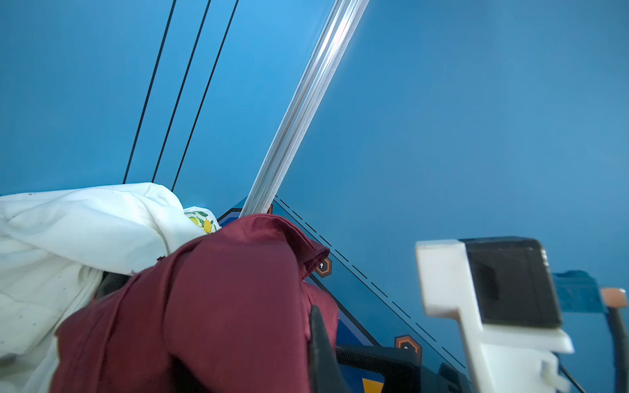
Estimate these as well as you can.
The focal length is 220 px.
How far away does the point at (x=192, y=161) sit from the point where this was shot? Tell me briefly.
=> The point at (x=192, y=161) sits about 40.1 cm away.
How far is the point at (x=379, y=35) located from the point at (x=149, y=218)? Tell me briefly.
=> It's about 48.1 cm.
As seen in the photo, which lies farther from the camera: the point at (x=123, y=152) or the point at (x=149, y=218)? Tell me briefly.
=> The more distant is the point at (x=123, y=152).
what is distance of the point at (x=379, y=35) to the camera
Tell me briefly.
=> Roughly 42.3 cm.
From the camera's point of view, is the point at (x=409, y=37) or the point at (x=530, y=212) farther away? Tell me briefly.
=> The point at (x=409, y=37) is farther.
What is the depth value of the point at (x=432, y=212)? Tell me briefly.
=> Depth: 36.3 cm.
